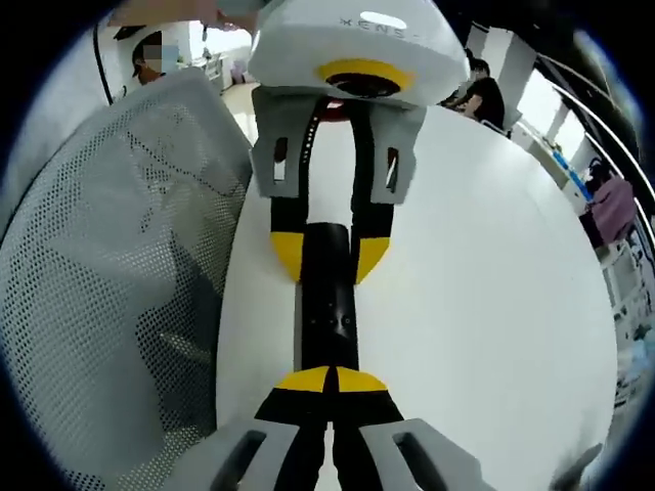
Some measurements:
| the remote near 330,313 distance from lens | 5.7 inches |
| spatial distance pixel 298,312 to the remote near 330,313 | 1.0 inches |
| lens-to-pixel 244,147 distance | 9.2 inches |
| measured depth of pixel 298,312 | 6.1 inches |
